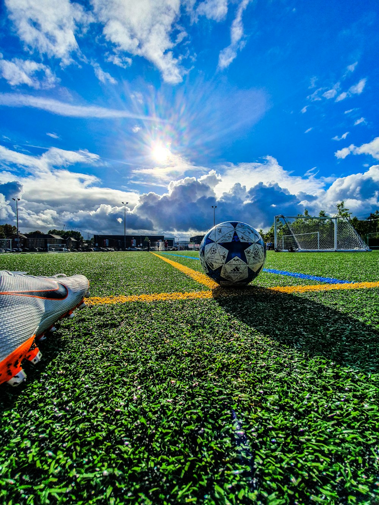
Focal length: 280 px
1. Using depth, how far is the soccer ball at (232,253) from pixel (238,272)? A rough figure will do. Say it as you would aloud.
Six centimetres.
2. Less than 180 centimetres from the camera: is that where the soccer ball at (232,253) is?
Yes.
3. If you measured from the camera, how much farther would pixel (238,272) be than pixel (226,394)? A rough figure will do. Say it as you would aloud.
Forty-seven centimetres.
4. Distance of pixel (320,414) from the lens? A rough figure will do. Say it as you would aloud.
Forty centimetres.
